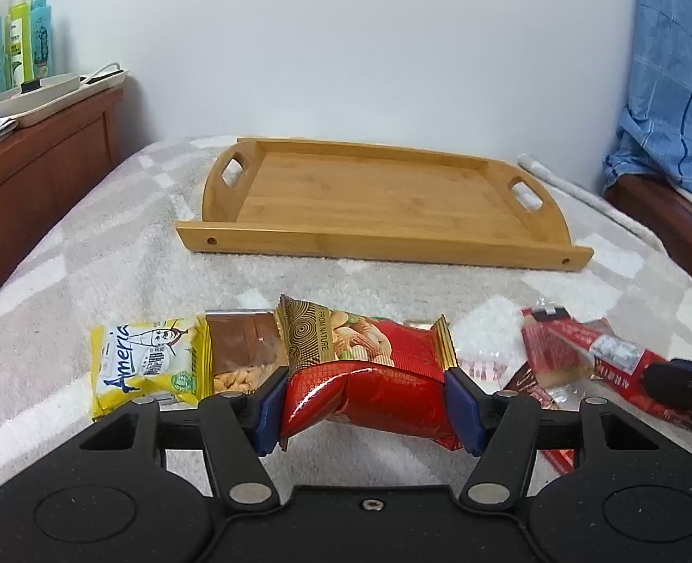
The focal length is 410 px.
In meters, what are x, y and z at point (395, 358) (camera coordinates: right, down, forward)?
(0.017, 0.027, 0.141)

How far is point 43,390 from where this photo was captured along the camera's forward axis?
218 mm

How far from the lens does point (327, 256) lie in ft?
1.13

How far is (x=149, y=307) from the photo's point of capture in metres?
0.28

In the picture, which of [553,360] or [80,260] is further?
[80,260]

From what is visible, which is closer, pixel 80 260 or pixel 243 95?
pixel 80 260

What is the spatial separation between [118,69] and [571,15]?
0.85 m

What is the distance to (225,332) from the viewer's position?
25.0 cm

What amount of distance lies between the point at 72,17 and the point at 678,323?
1.06 metres

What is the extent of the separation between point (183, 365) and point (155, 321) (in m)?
0.07

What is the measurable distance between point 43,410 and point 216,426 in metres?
0.22

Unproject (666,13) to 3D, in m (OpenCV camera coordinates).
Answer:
(0.586, -0.503, 0.447)

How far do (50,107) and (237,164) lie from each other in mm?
291

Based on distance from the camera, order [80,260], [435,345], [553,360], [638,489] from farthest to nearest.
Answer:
[80,260] > [553,360] > [435,345] > [638,489]

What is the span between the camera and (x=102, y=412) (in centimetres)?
19.8

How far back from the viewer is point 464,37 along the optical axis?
0.60 meters

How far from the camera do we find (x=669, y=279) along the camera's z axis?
38.2 cm

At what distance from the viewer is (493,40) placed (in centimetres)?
59.7

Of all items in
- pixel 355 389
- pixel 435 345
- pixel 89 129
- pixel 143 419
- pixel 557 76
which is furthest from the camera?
pixel 557 76

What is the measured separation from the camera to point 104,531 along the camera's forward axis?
1.78 inches

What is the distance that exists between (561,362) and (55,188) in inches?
23.72

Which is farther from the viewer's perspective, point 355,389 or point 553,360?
point 553,360

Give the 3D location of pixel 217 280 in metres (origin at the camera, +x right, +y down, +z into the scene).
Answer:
(-0.102, -0.001, 0.312)
